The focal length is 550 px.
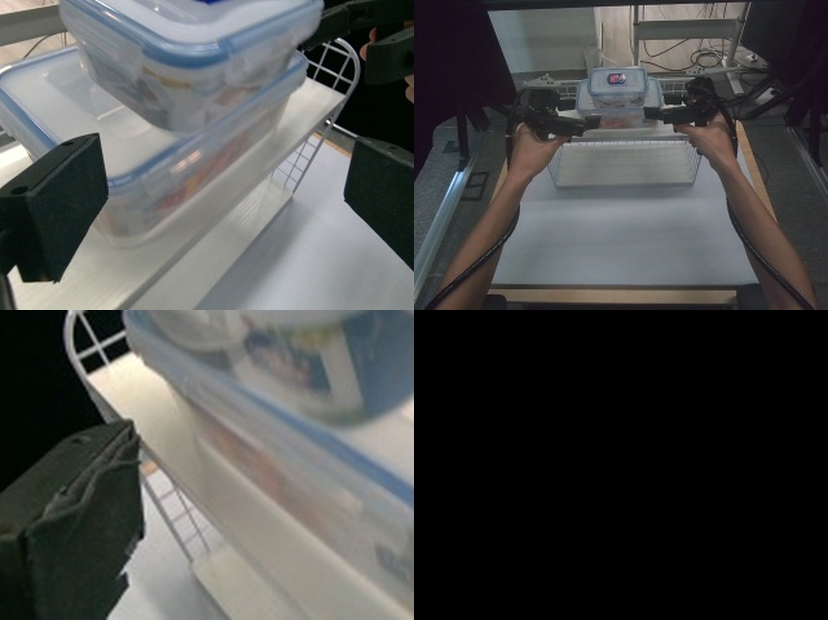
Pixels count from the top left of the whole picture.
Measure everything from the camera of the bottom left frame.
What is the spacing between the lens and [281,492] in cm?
19.6

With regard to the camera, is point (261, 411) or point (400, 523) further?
point (261, 411)

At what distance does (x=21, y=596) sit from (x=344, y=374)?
0.081 meters

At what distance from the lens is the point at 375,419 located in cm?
13.2

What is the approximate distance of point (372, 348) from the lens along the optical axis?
0.384ft

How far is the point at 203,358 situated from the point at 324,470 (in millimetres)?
65

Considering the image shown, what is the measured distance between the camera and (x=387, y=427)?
13.2 cm

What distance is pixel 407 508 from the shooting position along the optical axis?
0.381 ft

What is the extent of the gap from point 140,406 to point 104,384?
0.044m

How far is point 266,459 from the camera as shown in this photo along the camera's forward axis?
0.180 meters

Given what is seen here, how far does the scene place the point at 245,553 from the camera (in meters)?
0.214

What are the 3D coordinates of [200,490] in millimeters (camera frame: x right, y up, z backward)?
(-2, -11, -244)

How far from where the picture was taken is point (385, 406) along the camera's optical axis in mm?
130

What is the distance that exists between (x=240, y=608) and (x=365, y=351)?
0.328 metres

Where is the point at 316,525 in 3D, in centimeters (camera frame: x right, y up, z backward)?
(3.8, -2.1, -18.6)

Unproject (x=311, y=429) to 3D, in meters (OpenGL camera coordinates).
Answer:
(0.027, 0.009, -0.141)

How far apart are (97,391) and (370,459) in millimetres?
241

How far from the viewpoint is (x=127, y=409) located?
312 millimetres
